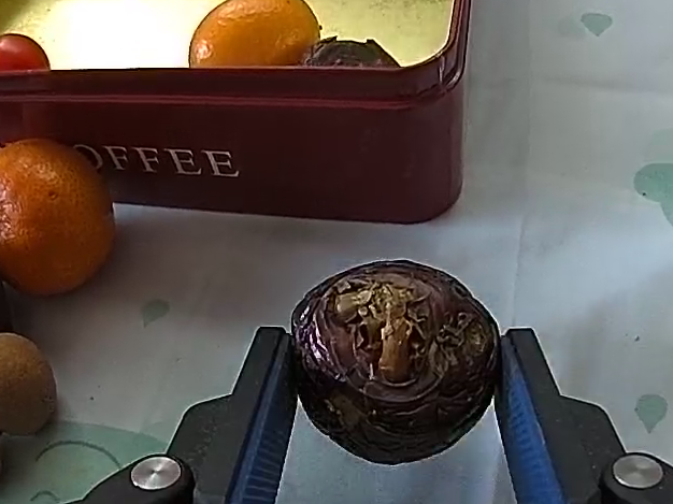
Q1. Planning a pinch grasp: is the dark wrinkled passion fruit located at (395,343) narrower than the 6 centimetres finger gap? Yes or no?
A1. Yes.

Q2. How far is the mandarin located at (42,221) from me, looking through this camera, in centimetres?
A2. About 14.6 centimetres.

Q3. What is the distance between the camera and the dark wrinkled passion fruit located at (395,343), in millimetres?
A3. About 106 millimetres.

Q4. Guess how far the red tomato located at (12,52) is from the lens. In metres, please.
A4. About 0.197 metres.

